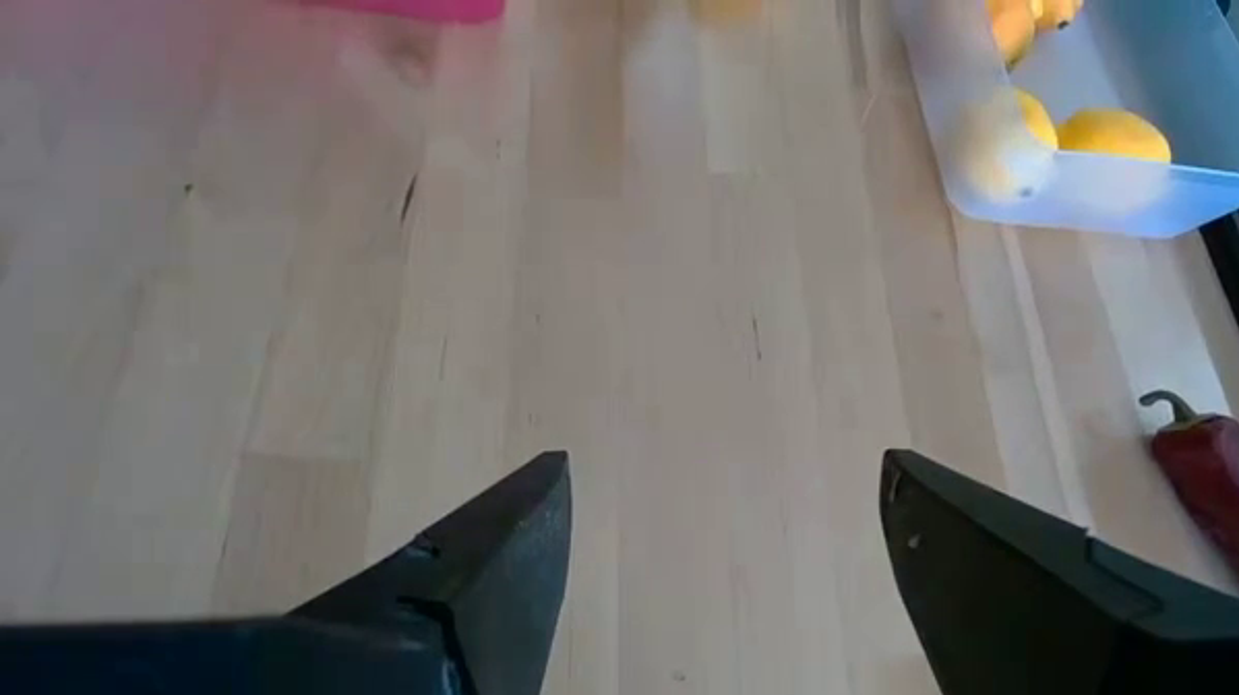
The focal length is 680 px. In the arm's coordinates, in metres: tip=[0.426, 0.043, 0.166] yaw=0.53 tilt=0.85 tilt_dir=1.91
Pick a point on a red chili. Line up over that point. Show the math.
Red chili: at (1233, 499)
Going straight down, the gripper lands at: (594, 612)
Gap right in the image ≈ 0.300 m
Gap up in the image ≈ 0.057 m
Image right, in the arm's axes = (cos(yaw), sin(yaw)) = (cos(0.53), sin(0.53)) = (0.863, 0.506)
Image up, in the arm's axes = (-sin(yaw), cos(yaw)) = (-0.506, 0.863)
Move = gap right · image right + gap up · image up = 0.300 · (0.863, 0.506) + 0.057 · (-0.506, 0.863) = (0.230, 0.201) m
New position = tip + move = (0.426, 0.043) + (0.230, 0.201) = (0.656, 0.244) m
Length of the move = √(0.230² + 0.201²) = 0.305 m
Lined up before moving (within 0.02 m)? 0.305 ≥ 0.02, so no
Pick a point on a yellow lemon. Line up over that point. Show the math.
Yellow lemon: at (1105, 131)
Going straight down, the gripper lands at: (594, 612)
Gap right in the image ≈ 0.269 m
Gap up in the image ≈ 0.257 m
Image right, in the arm's axes = (cos(yaw), sin(yaw)) = (cos(0.53), sin(0.53)) = (0.863, 0.506)
Image up, in the arm's axes = (-sin(yaw), cos(yaw)) = (-0.506, 0.863)
Move = gap right · image right + gap up · image up = 0.269 · (0.863, 0.506) + 0.257 · (-0.506, 0.863) = (0.102, 0.358) m
New position = tip + move = (0.426, 0.043) + (0.102, 0.358) = (0.528, 0.401) m
Length of the move = √(0.102² + 0.358²) = 0.372 m
Lined up before moving (within 0.02 m)? 0.372 ≥ 0.02, so no
